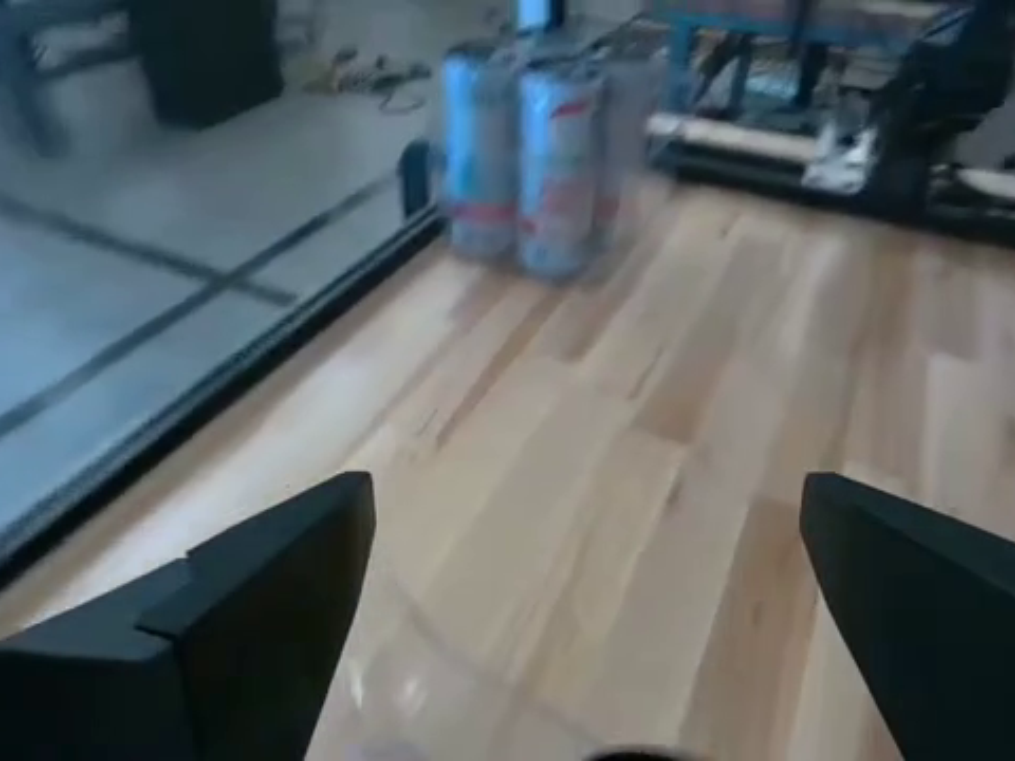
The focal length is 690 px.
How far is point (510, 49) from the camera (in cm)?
51.9
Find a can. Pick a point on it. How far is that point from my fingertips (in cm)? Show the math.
Where the fingertips would meet: at (599, 506), depth ≈ 11.0 cm
Can: at (561, 83), depth ≈ 47.2 cm
Forward = object depth - fingertip depth = 47.2 - 11.0 = 36.2 cm
Right of the fingertips ≈ 0.8 cm
Down from the fingertips ≈ -22.9 cm
Total distance = sqrt(forward^2 + right^2 + down^2) = sqrt(36.2^2 + 0.8^2 + (-22.9)^2) = 42.8 cm
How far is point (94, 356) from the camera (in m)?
2.01
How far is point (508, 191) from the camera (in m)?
0.54
